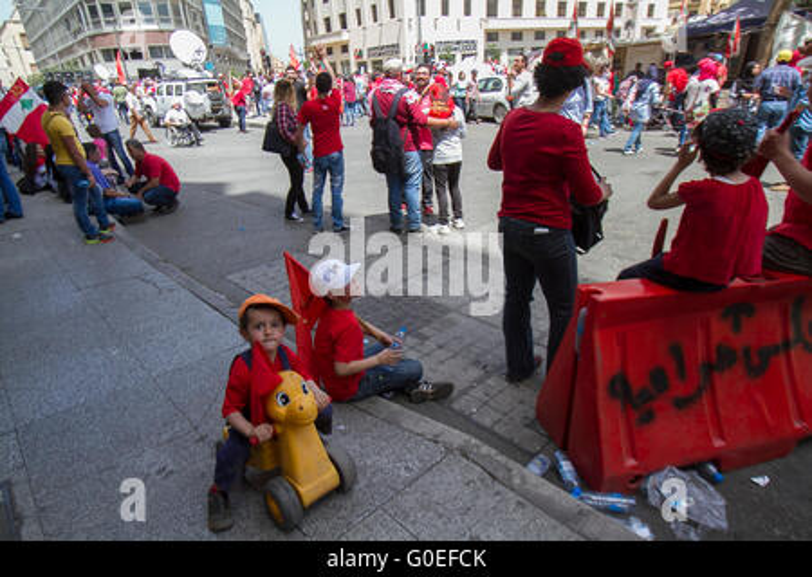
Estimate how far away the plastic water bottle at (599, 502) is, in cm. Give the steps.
Endpoints: (572, 494), (636, 502)
Real size ≈ 30.9 cm
Size in pixels = √((636 − 572)² + (502 − 494)²) = 64 px
Focal length ≈ 470 px
Depth = focal length × real size / size in pixels = 470 × 30.9 / 64 = 226.9 cm
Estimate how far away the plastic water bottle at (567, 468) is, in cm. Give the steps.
Endpoints: (556, 450), (575, 491)
Real size ≈ 23.3 cm
Size in pixels = √((575 − 556)² + (491 − 450)²) = 45 px
Depth = focal length × real size / size in pixels = 470 × 23.3 / 45 = 243.4 cm
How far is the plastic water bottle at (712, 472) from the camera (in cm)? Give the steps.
Endpoints: (701, 463), (721, 483)
Real size ≈ 14.1 cm
Size in pixels = √((721 − 701)² + (483 − 463)²) = 28 px
Depth = focal length × real size / size in pixels = 470 × 14.1 / 28 = 236.7 cm
